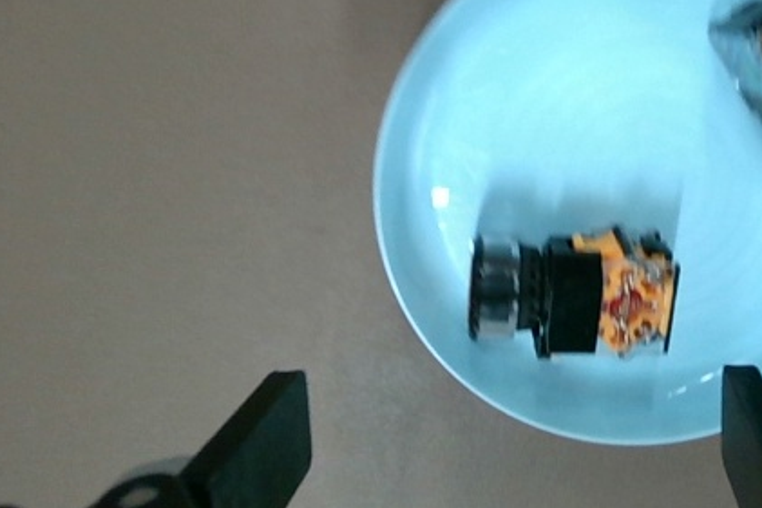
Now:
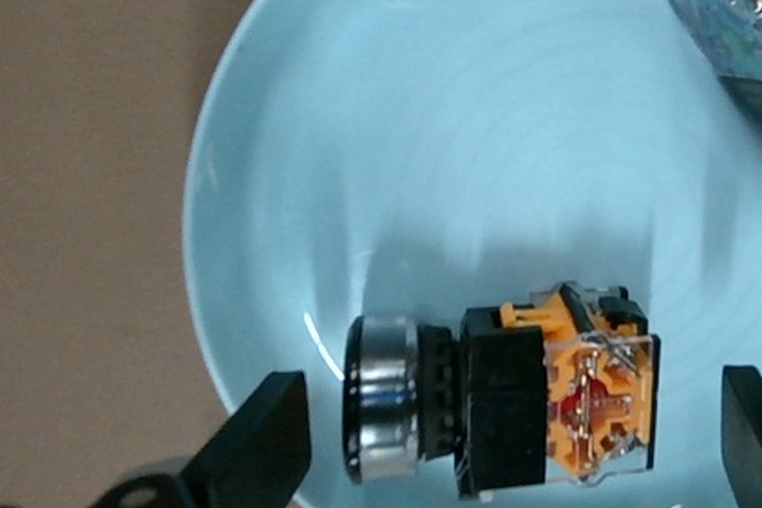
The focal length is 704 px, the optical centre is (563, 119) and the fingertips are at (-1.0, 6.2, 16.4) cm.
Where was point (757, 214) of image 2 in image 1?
[757, 188]
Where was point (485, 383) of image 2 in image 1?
[562, 285]
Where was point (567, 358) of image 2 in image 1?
[616, 273]
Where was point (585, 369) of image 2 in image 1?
[628, 281]
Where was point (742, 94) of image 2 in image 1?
[753, 104]
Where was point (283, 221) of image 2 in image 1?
[430, 171]
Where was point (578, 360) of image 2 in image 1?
[623, 274]
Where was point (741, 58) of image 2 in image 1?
[753, 81]
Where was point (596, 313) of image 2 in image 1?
[637, 246]
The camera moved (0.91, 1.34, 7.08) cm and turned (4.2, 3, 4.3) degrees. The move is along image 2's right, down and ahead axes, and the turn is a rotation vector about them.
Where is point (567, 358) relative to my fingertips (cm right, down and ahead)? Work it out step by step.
Same point in image 1: (616, 273)
Lens distortion: small
With the camera's turn undone = (616, 273) rotated by (-4.2, -3, -4.3) degrees = (593, 324)
Disparity in y = 324 - 358 = -34 px
Pixels from centre = 324 - 119 = 205 px
Depth = (focal length * move down - pixels from centre * move ahead) / disparity = (704 * 1.34 - 205 * 7.08) / (-34) = (943.36 - 1451.4) / (-34) = -508.04 / (-34) = 14.9 cm
Right of the camera = (x - centre x) * depth / focal length = (567 - 563) * 14.9 / 704 = 0.1 cm
Down from the camera = (y - centre y) * depth / focal length = (358 - 119) * 14.9 / 704 = 5.1 cm
From the fingertips = (right, down, depth) - fingertips = (0.1, 5.1, 14.9) - (-1.0, 6.2, 16.4) = (1.1, -1.1, -1.5) cm
Would closing now pinch that exact spot? maybe
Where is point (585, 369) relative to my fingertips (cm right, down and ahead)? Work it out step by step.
Same point in image 1: (628, 281)
Lens distortion: small
With the camera's turn undone = (628, 281) rotated by (-4.2, -3, -4.3) degrees = (606, 331)
Disparity in y = 331 - 369 = -38 px
Pixels from centre = 331 - 119 = 212 px
Depth = (focal length * move down - pixels from centre * move ahead) / disparity = (704 * 1.34 - 212 * 7.08) / (-38) = (943.36 - 1500.96) / (-38) = -557.6 / (-38) = 14.7 cm
Right of the camera = (x - centre x) * depth / focal length = (585 - 563) * 14.7 / 704 = 0.5 cm
Down from the camera = (y - centre y) * depth / focal length = (369 - 119) * 14.7 / 704 = 5.2 cm
From the fingertips = (right, down, depth) - fingertips = (0.5, 5.2, 14.7) - (-1.0, 6.2, 16.4) = (1.5, -1.0, -1.7) cm
Would closing now pinch that exact spot? maybe
